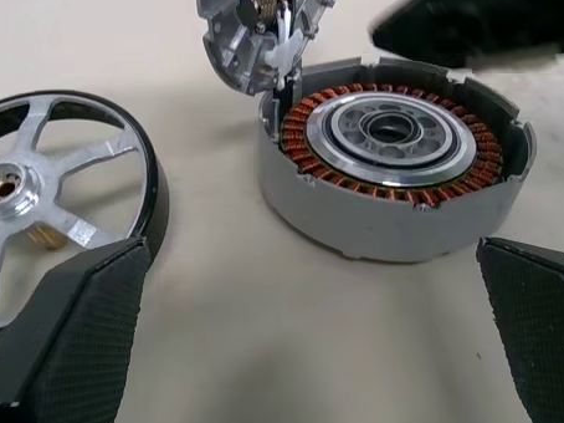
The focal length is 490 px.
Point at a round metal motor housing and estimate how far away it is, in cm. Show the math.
Location: (363, 225)
Edge pixels: (259, 147), (529, 173)
Span in pixels = √((529 − 259)² + (173 − 147)²) = 271 px
Physical span ≈ 8.7 cm
Distance = focal length × physical span ÷ span in pixels = 490 × 8.7 ÷ 271 = 15.7 cm
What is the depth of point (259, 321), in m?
0.139
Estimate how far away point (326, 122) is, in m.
0.176
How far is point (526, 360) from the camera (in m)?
0.085
